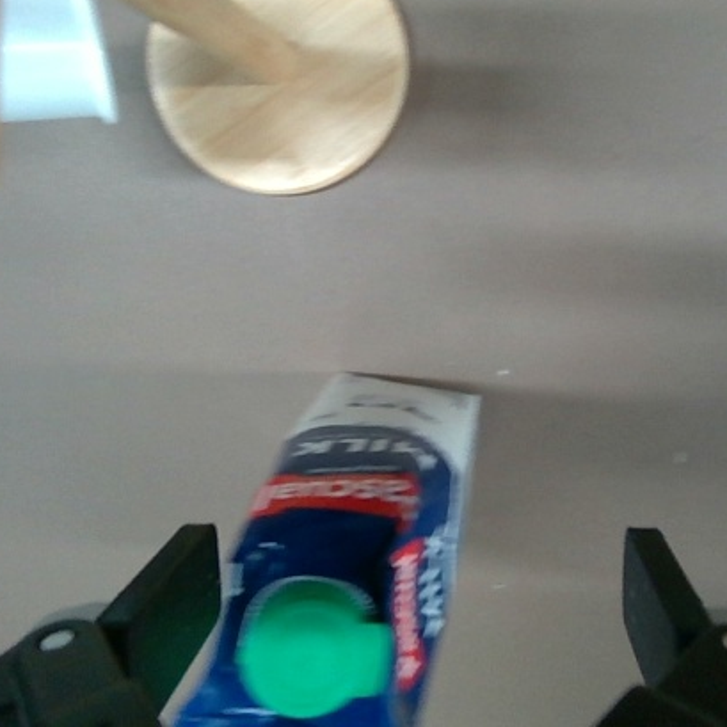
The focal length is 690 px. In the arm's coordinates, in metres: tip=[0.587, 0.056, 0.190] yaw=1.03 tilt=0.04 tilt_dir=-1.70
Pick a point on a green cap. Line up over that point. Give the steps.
Green cap: pixel (310, 651)
Spot straight below the gripper: (440, 478)
Gap right in the image ≈ -0.029 m
Gap up in the image ≈ -0.022 m
Image right, in the arm's axes = (cos(yaw), sin(yaw)) = (cos(1.03), sin(1.03)) = (0.515, 0.857)
Image up, in the arm's axes = (-sin(yaw), cos(yaw)) = (-0.857, 0.515)
Move = gap right × image right + gap up × image up = -0.029 × (0.515, 0.857) + (-0.022) × (-0.857, 0.515) = (0.004, -0.036) m
New position = tip + move = (0.587, 0.056) + (0.004, -0.036) = (0.591, 0.020) m
Length of the move = √(0.004² + (-0.036)²) = 0.036 m
Already lined up (within 0.02 m)? 0.036 ≥ 0.02, so no
